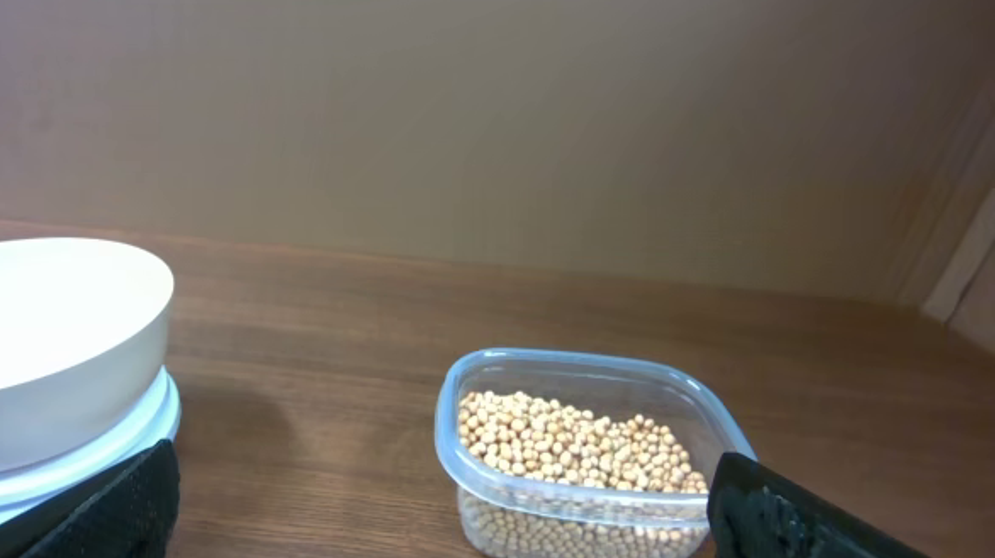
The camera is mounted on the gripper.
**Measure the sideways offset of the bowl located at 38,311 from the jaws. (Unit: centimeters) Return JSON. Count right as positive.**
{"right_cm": -26.8}

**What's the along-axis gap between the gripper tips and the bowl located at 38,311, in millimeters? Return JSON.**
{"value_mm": 241}

